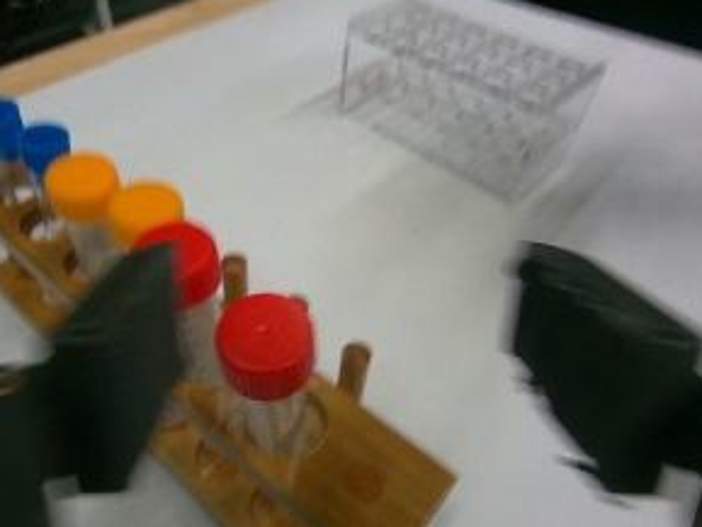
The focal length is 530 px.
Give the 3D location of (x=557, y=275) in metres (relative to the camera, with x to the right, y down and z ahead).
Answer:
(0.032, 0.002, 0.086)

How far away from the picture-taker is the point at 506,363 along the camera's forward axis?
27.1cm

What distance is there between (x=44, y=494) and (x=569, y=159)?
1.361 feet

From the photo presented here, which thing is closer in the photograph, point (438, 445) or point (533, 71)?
point (438, 445)

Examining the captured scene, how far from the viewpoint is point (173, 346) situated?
0.084 metres

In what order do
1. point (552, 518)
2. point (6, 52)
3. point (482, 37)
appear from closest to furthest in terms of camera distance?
point (552, 518) < point (482, 37) < point (6, 52)

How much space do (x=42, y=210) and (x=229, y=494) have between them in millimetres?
129

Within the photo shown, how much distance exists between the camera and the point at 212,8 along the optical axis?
1.935 feet

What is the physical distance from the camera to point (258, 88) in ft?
1.433

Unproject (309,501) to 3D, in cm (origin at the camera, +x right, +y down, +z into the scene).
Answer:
(-1.1, 5.9, 13.1)

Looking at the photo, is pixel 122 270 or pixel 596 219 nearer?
pixel 122 270

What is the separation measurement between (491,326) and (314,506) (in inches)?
7.01

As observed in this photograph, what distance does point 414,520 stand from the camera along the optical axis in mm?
131

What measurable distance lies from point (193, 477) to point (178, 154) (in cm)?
23.8

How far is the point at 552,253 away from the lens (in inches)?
3.60

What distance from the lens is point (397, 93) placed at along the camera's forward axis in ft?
1.236

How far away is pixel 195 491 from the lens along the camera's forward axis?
0.650 ft
